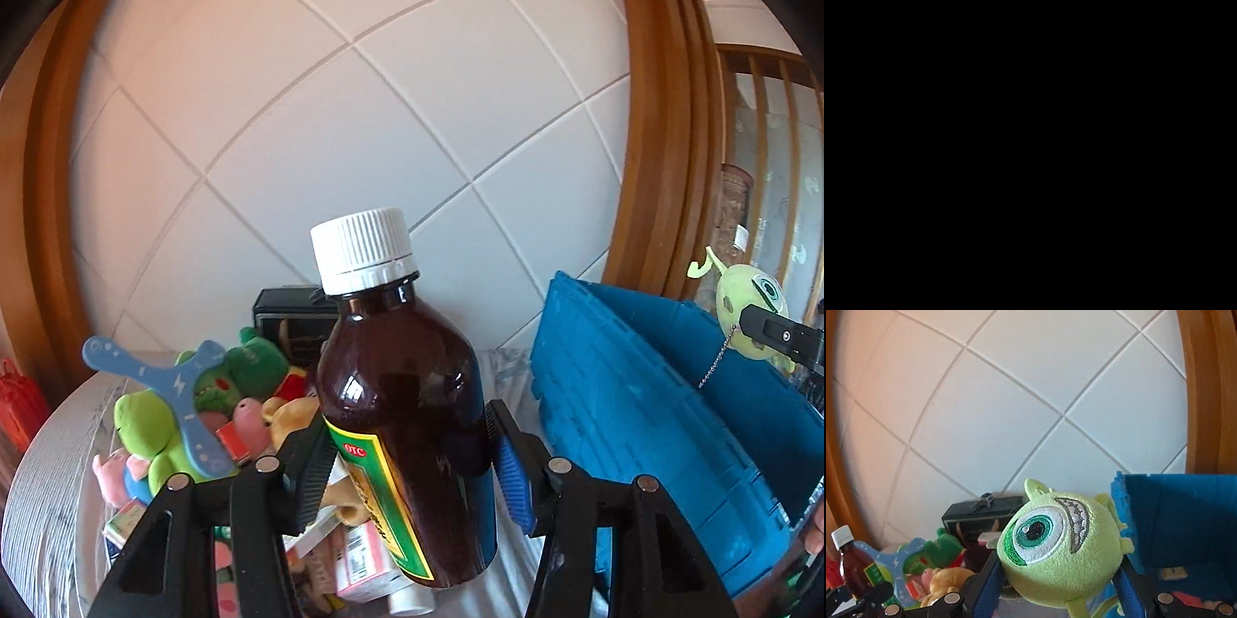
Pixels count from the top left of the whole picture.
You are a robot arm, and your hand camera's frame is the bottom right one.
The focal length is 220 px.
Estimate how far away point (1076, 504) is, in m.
0.11
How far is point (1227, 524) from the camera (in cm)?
50.8
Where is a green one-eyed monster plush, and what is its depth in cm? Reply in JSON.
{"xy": [1056, 550], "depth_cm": 9.3}
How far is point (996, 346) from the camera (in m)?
0.55
